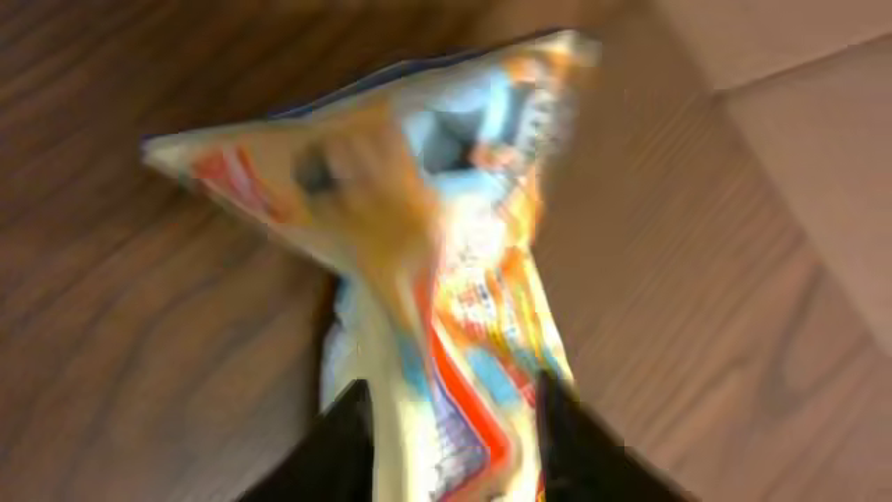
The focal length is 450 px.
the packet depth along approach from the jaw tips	10.8 centimetres
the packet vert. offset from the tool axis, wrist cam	up: 3.6 centimetres
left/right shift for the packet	right: 0.4 centimetres
